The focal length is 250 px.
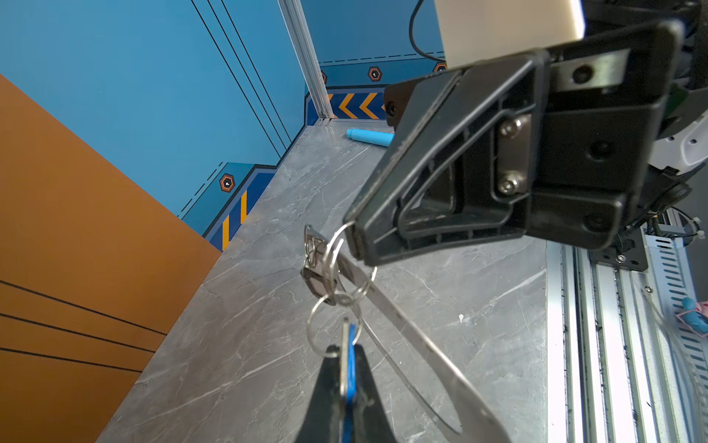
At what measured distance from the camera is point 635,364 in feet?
1.150

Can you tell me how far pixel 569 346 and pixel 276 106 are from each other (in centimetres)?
83.0

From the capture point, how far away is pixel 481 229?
9.9 centimetres

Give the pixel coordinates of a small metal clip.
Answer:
(316, 276)

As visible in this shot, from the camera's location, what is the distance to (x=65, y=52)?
14.33 inches

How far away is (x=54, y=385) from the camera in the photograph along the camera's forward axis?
0.408 m

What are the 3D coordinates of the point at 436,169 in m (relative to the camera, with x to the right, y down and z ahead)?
(0.029, -0.014, 0.080)

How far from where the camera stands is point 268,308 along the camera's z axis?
1.758 feet

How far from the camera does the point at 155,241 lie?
512mm

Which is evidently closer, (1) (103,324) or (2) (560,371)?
(2) (560,371)

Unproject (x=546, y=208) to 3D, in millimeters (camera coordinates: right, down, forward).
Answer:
(80, -3, 99)

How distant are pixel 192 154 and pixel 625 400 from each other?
32.69 inches

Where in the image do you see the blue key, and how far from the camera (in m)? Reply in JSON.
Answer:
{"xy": [350, 370], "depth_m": 0.078}

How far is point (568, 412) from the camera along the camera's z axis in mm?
345

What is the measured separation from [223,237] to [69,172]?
1.037 feet

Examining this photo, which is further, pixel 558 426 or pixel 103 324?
pixel 103 324

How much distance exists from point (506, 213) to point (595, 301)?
482 millimetres

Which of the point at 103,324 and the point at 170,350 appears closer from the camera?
the point at 103,324

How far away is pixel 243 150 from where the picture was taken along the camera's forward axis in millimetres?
673
